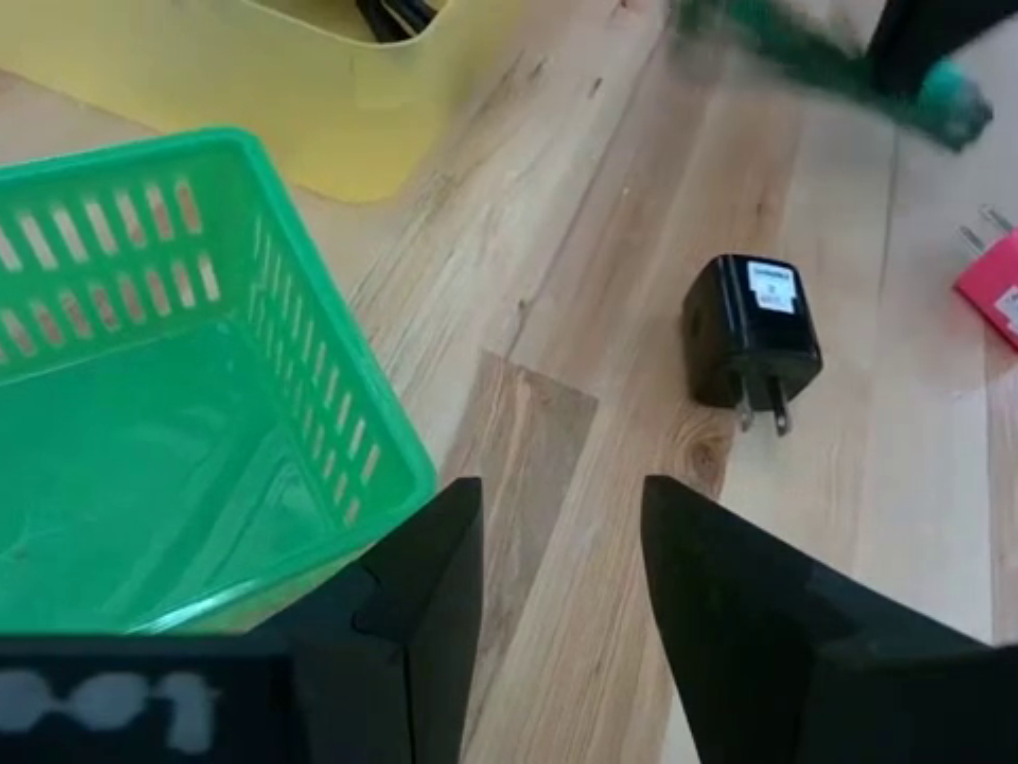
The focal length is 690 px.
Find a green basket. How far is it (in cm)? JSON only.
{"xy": [124, 446], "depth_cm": 18.0}
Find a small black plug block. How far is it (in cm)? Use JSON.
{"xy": [749, 340], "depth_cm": 19.9}
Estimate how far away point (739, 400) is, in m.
0.211
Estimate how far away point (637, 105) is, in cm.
30.1
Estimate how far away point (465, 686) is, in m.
0.085
